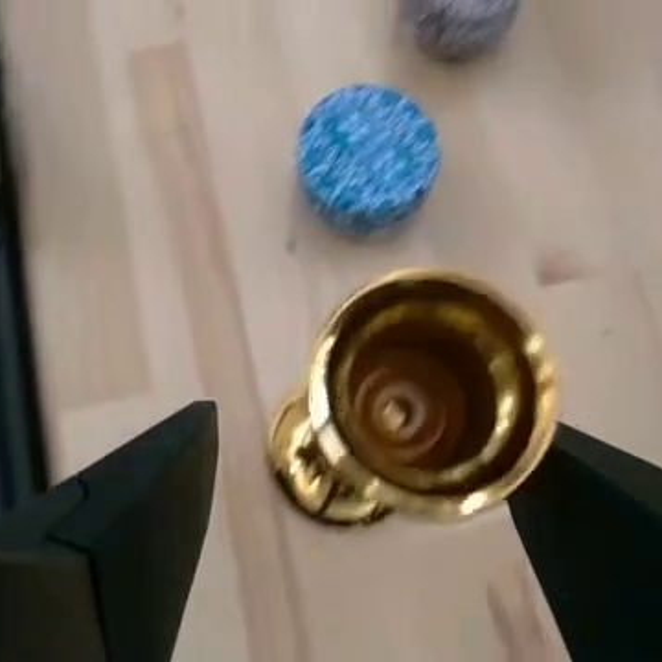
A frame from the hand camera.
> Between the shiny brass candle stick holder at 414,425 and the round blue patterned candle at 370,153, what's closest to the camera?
the shiny brass candle stick holder
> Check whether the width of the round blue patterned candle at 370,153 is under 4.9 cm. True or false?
false
